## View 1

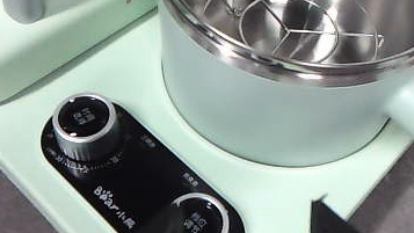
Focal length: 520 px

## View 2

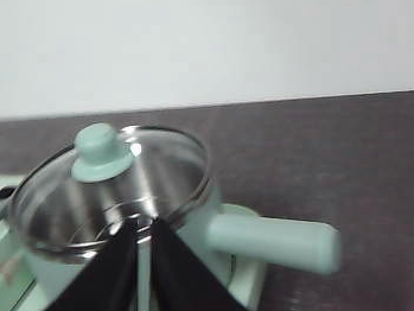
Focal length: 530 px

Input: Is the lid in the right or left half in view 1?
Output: right
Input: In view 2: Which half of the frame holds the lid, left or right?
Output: left
